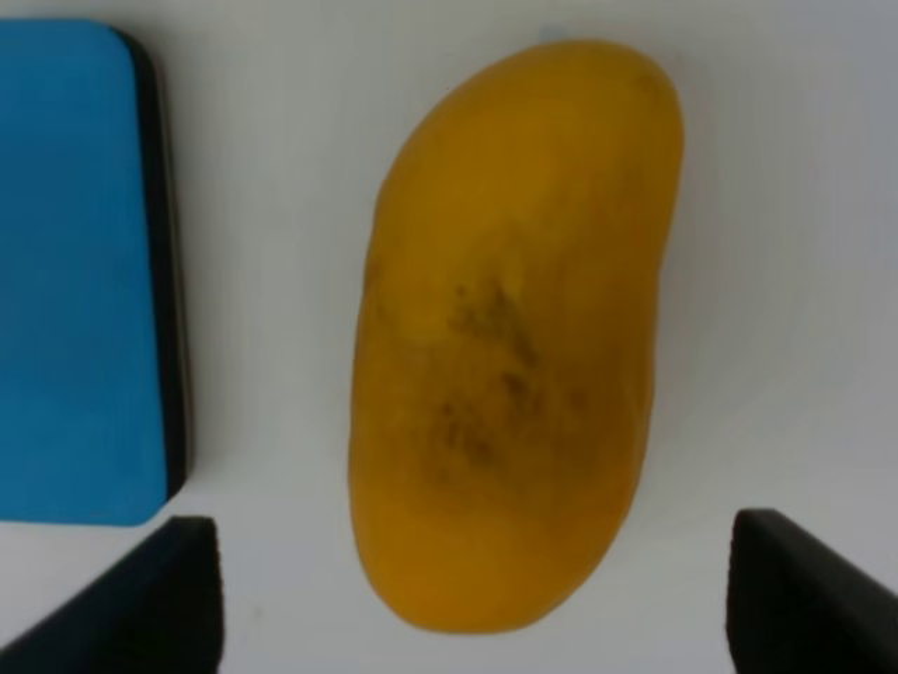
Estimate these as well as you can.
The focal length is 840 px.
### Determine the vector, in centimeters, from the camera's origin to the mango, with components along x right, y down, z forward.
[1.0, 0.6, 14.9]

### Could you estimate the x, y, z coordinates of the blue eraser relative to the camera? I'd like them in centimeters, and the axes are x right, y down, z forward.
[-7.9, 0.1, 19.0]

